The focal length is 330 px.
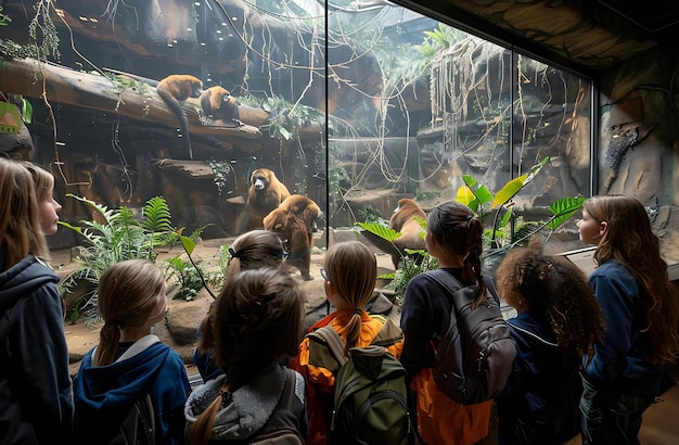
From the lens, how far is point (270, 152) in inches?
198

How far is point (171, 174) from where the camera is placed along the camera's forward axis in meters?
3.97

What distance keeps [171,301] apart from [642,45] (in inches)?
236

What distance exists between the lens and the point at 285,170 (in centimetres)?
504

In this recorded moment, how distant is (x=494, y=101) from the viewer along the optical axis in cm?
637

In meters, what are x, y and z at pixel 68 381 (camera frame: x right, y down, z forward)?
(-0.83, 0.49, 1.03)

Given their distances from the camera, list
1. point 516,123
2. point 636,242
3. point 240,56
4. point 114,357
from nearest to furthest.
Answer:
point 114,357
point 636,242
point 240,56
point 516,123

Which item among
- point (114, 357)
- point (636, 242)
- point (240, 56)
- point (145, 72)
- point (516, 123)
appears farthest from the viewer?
point (516, 123)

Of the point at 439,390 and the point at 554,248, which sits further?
the point at 554,248

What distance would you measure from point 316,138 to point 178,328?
147 inches

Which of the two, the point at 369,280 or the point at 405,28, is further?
the point at 405,28

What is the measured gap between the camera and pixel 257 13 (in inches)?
192

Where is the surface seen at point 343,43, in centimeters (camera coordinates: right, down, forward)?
(7, -329, 616)

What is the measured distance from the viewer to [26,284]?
3.11 ft

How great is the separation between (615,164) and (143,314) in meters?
6.19

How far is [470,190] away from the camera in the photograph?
11.2ft

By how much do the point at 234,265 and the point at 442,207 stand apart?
0.92 meters

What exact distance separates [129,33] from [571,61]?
215 inches

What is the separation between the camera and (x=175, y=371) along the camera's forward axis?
3.44ft

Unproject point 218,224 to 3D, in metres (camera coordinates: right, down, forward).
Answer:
(-1.52, 0.02, 4.20)

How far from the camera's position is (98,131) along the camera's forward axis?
141 inches

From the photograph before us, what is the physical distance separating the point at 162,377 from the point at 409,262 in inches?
114

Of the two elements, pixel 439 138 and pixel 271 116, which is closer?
pixel 271 116
